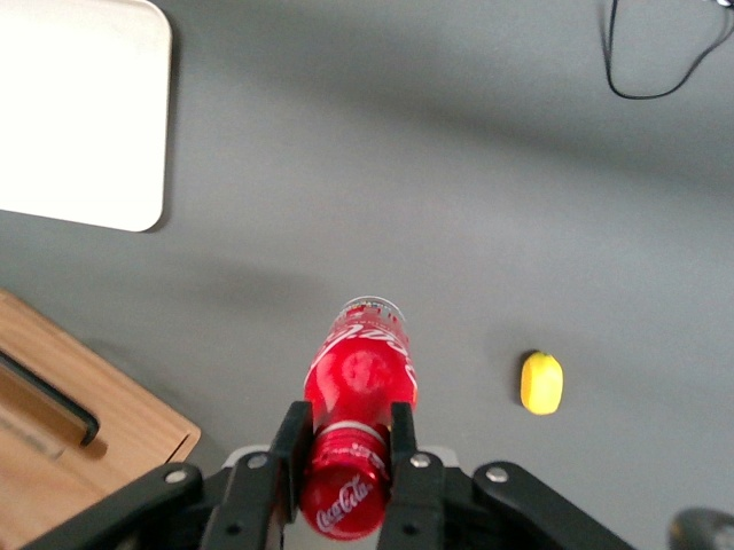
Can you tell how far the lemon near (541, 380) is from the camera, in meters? I'd estimate 0.547 meters.
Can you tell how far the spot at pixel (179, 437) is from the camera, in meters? I'd estimate 0.589 meters.
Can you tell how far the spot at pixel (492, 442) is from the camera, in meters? I'd estimate 0.618 meters.
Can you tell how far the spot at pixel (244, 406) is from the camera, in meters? I'd estimate 0.615 meters.
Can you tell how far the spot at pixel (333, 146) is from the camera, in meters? I'd estimate 0.534 meters.
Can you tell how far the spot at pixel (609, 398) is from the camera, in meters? I'd estimate 0.599 meters.
